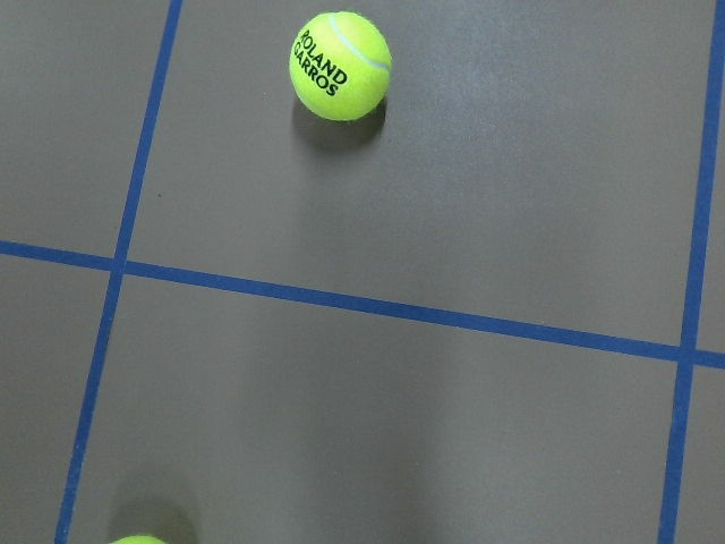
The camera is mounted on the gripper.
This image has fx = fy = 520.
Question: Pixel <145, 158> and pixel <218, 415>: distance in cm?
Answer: Approximately 20.2cm

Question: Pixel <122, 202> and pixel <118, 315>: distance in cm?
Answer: Approximately 8.7cm

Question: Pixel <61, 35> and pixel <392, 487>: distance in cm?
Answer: Approximately 43.4cm

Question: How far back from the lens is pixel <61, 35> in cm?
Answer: Approximately 42.1cm

